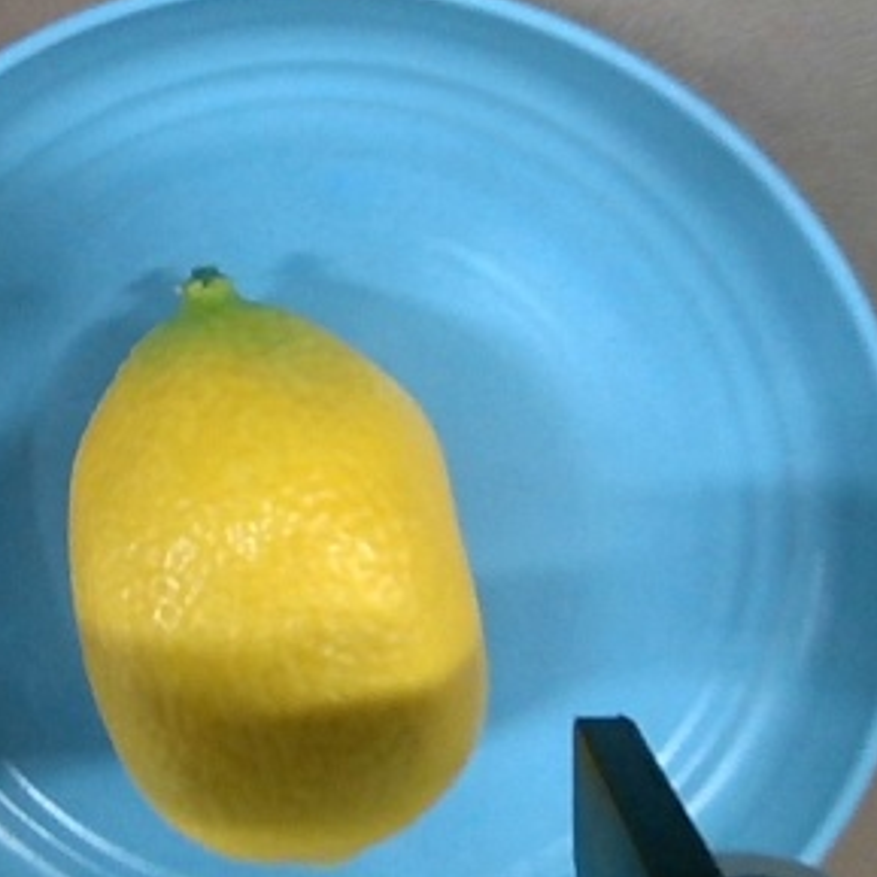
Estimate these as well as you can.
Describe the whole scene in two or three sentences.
A yellow lemon with a greenish stem end lies on a round blue plate, with a shadow across its lower part. The plate rests on a brownish surface visible at the corners. A dark gripper finger reaches in from the bottom of the picture, to the right of the lemon.
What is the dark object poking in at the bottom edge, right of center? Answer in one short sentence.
It is a finger of the gripper.
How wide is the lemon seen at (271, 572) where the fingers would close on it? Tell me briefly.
It measures about 2.2 in.
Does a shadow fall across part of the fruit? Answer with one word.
Yes
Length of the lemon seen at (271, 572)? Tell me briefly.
About 3.5 in, I think.
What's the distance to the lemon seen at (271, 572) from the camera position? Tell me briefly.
Somewhere near 6.0 in.
